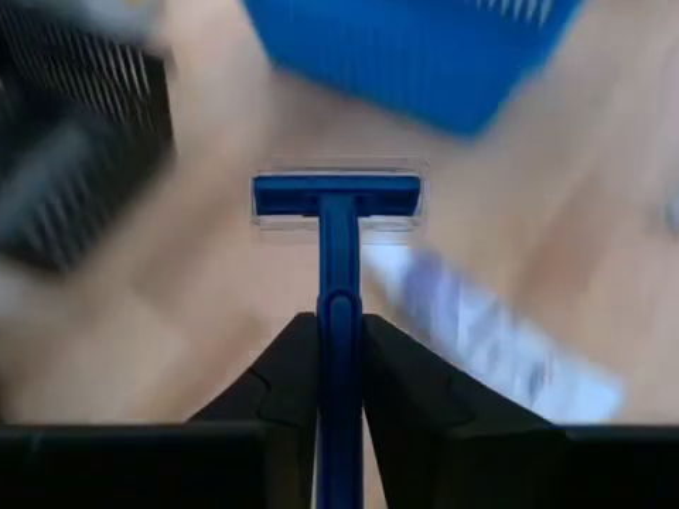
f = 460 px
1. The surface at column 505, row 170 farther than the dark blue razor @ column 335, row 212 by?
around 0.112 m
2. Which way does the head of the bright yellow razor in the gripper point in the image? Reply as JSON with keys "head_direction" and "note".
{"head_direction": "up", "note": "the razor in the gripper is dark blue, not yellow"}
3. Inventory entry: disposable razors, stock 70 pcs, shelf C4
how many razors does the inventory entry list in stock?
70 pcs
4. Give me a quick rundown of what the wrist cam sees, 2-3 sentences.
A disposable razor is held between the black gripper fingers, head pointing toward the top of the image. Behind it, out of focus, are a wood-look surface, a basket-like container at the top, a dark slotted container at the left and a pale tube-like item at the lower right.
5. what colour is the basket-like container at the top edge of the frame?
Blue
